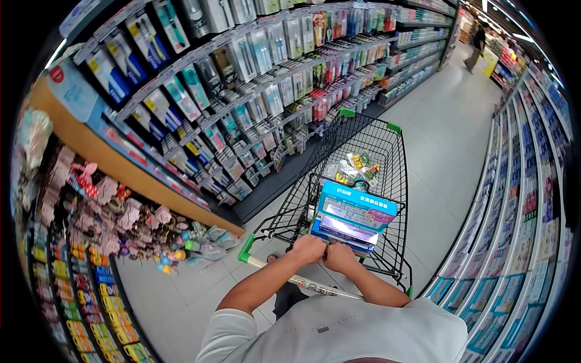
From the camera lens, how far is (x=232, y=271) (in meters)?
1.32

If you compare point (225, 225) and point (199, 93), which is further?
point (225, 225)

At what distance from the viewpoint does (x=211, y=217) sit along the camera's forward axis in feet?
3.03

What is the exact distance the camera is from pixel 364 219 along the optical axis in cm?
51.6

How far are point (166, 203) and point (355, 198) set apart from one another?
69.2 centimetres

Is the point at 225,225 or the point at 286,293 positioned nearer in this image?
the point at 286,293

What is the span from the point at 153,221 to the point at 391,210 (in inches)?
33.79

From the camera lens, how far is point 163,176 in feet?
1.79

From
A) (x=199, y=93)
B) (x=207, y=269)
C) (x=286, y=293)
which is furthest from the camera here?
(x=207, y=269)

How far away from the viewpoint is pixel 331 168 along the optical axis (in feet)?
3.48

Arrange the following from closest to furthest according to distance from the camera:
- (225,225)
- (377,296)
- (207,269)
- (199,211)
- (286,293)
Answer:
(377,296)
(286,293)
(199,211)
(225,225)
(207,269)

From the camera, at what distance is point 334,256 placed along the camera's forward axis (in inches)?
18.91

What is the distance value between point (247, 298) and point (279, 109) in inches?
35.56

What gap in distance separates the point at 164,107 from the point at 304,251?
682 mm

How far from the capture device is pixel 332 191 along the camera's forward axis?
0.50m

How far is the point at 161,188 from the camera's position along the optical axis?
56.1 cm

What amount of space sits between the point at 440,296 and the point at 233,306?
1381 millimetres

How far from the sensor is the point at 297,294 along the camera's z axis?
69.2 cm

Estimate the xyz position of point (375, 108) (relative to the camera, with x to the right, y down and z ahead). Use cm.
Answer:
(86.3, -82.1, 173.7)

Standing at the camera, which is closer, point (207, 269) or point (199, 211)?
point (199, 211)

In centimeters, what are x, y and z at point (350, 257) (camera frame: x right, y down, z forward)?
(15.1, 19.6, 46.4)

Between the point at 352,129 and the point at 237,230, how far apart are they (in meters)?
1.30

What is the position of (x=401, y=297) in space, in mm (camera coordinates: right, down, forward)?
(259, 273, 336)
